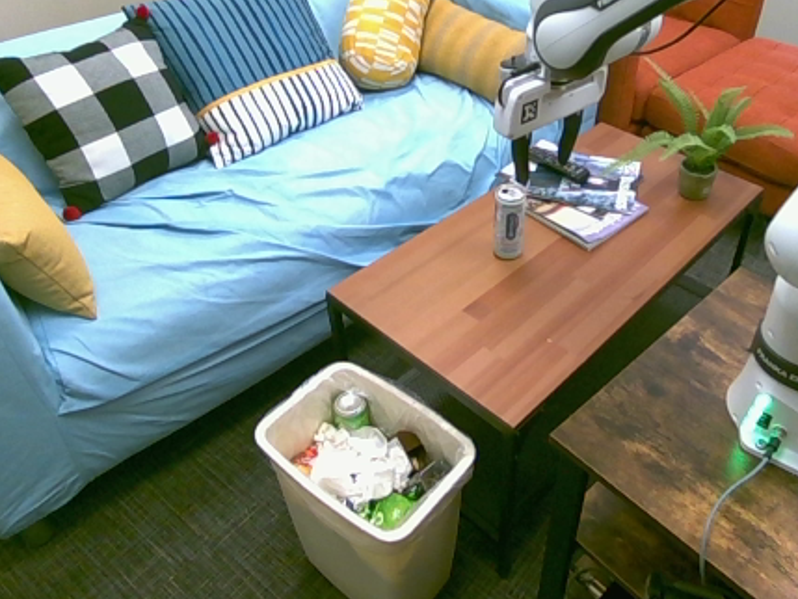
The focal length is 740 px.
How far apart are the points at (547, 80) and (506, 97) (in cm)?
6.6
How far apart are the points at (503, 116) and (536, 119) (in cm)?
5.7
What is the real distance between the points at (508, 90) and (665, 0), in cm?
27.5
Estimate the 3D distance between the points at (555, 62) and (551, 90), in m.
0.171
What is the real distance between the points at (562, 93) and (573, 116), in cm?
6.4
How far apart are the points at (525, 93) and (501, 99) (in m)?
0.033
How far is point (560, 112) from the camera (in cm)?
105.2
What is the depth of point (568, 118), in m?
1.099
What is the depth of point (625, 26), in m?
0.786
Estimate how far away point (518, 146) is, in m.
1.055
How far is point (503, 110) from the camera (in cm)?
98.8
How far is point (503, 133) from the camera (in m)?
1.002
